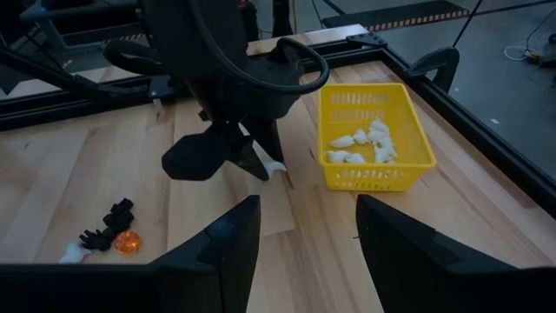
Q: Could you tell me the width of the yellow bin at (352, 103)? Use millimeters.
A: About 125 mm.
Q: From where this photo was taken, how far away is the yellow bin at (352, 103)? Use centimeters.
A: Roughly 38.9 cm.
